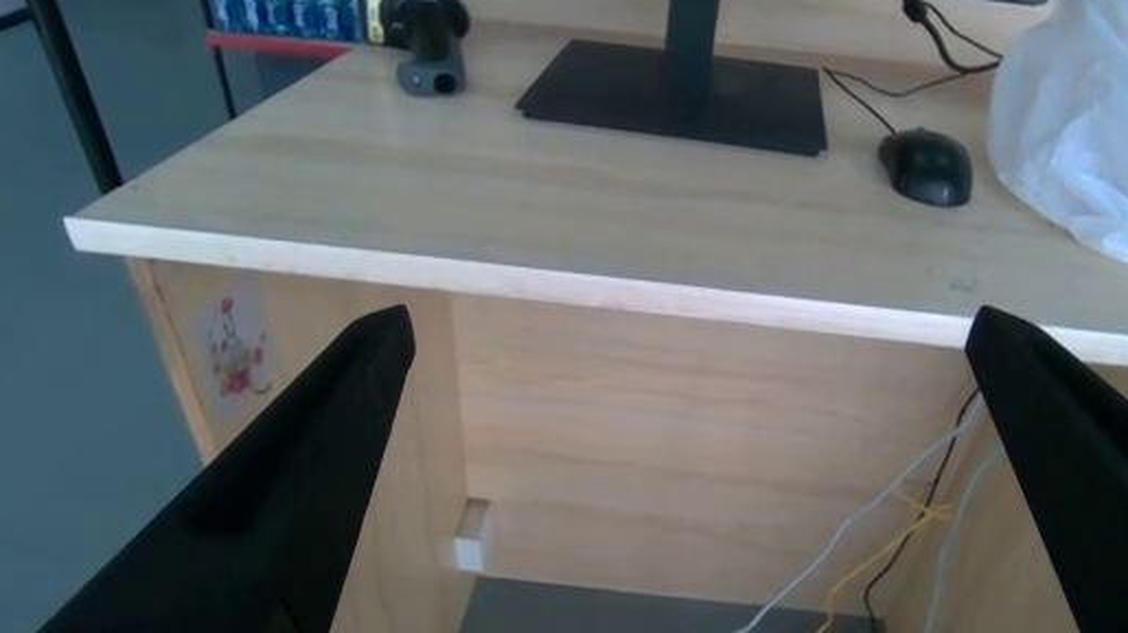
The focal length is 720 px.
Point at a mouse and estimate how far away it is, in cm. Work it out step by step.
Position in the image: (923, 158)
Endpoints: (885, 168), (971, 168)
Size in pixels = 971 - 885 = 86 px
Physical size: about 5.3 cm
Depth = focal length * physical size / size in pixels = 720 * 5.3 / 86 = 44.4 cm
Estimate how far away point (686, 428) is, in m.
1.020
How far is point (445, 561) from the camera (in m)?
1.069
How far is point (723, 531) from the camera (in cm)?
114.9
